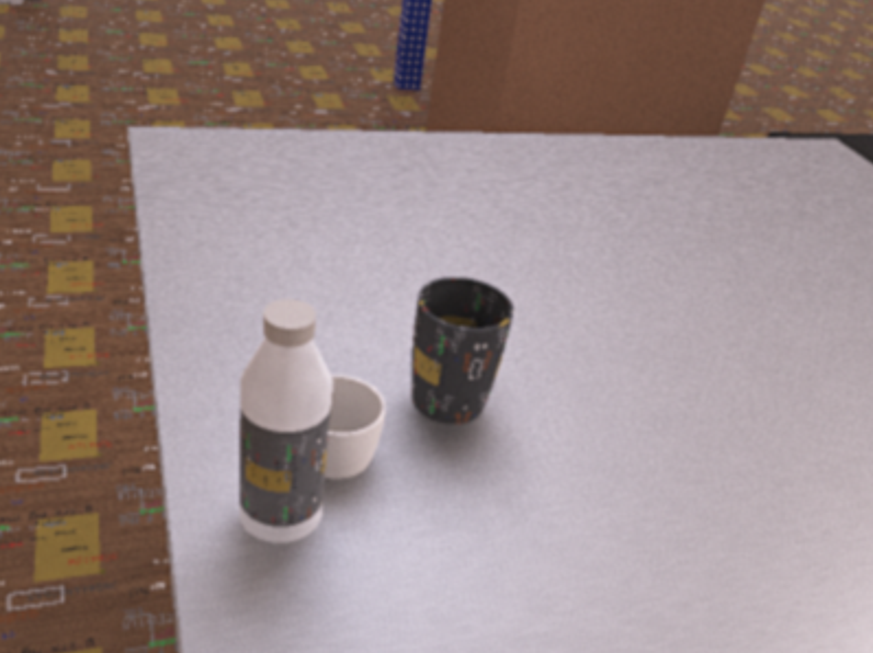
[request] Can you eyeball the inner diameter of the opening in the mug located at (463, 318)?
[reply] 6.8 centimetres.
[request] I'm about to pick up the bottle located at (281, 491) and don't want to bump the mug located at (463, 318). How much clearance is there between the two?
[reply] 11.9 centimetres.
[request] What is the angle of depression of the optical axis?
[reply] 34°.
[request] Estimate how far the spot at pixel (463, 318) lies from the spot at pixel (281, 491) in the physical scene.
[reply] 23.5 centimetres.
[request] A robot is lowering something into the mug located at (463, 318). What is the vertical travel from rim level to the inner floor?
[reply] 8.9 centimetres.
